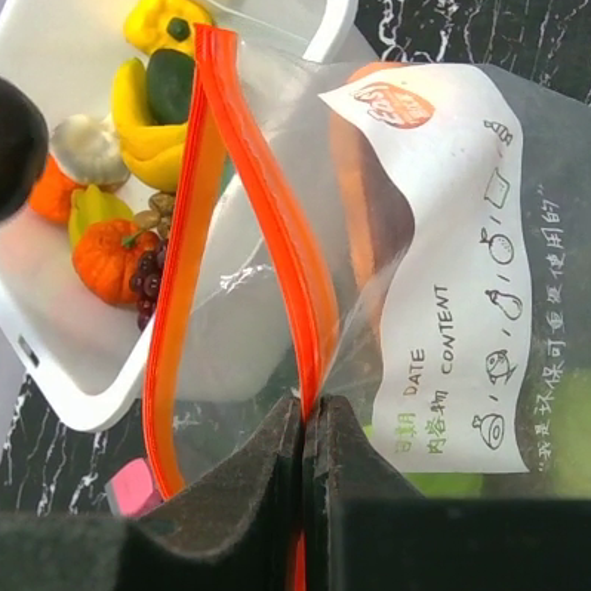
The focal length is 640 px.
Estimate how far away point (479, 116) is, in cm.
17.4
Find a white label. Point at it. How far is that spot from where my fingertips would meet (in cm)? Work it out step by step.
Where the fingertips would meet: pixel (307, 408), depth ~ 14.9 cm
White label: pixel (431, 113), depth ~ 17.2 cm
Ahead = object depth - fingertip depth = 17.2 - 14.9 = 2.3 cm
Right of the fingertips ~ 3.2 cm
Down from the fingertips ~ -7.6 cm
Distance = sqrt(ahead**2 + right**2 + down**2) = sqrt(2.3**2 + 3.2**2 + (-7.6)**2) = 8.6 cm
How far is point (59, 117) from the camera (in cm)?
64.7
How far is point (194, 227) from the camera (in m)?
0.17
